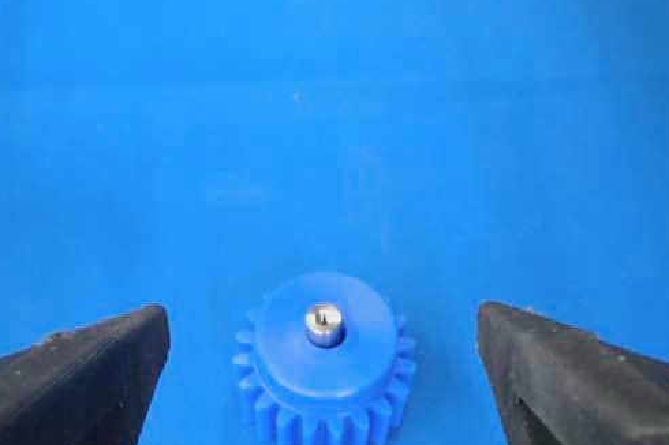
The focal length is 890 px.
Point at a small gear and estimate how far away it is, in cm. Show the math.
Location: (324, 362)
Edges: (238, 341), (408, 395)
Size in the image = √((408 - 238)² + (395 - 341)²) = 178 px
Physical size ≈ 6.2 cm
Depth = focal length · physical size / size in the image = 890 · 6.2 / 178 = 31.0 cm
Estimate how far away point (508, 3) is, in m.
0.457
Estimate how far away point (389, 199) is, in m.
0.384
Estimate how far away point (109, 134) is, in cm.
39.8
